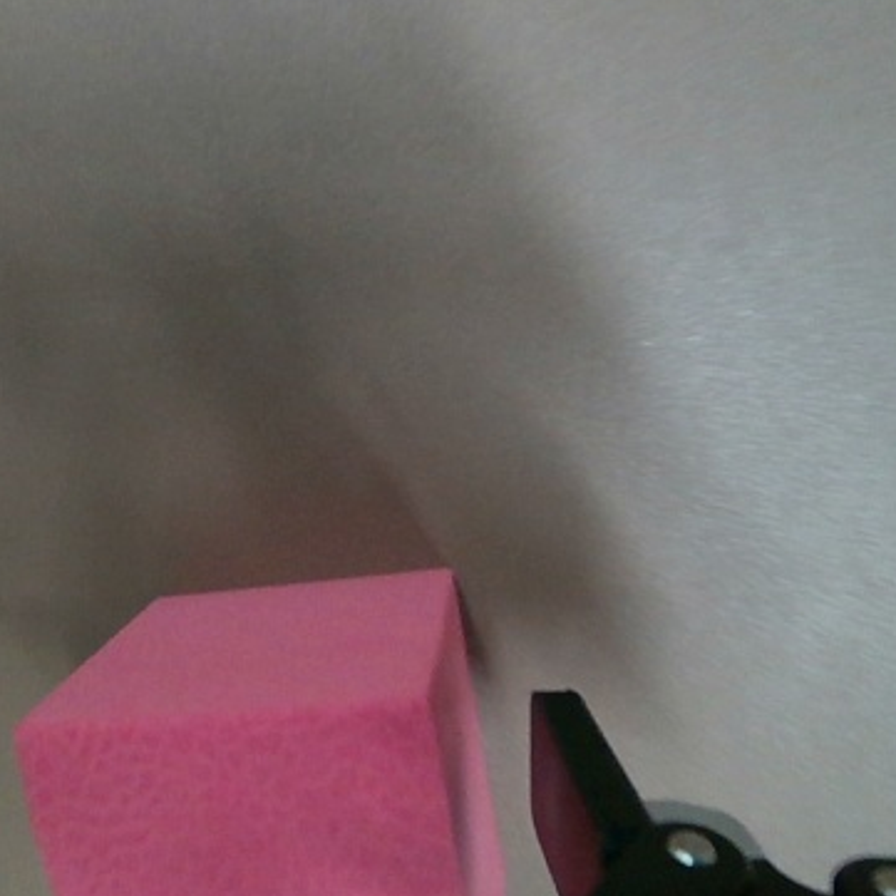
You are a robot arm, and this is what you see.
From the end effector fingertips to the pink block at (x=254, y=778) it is 43 millimeters.
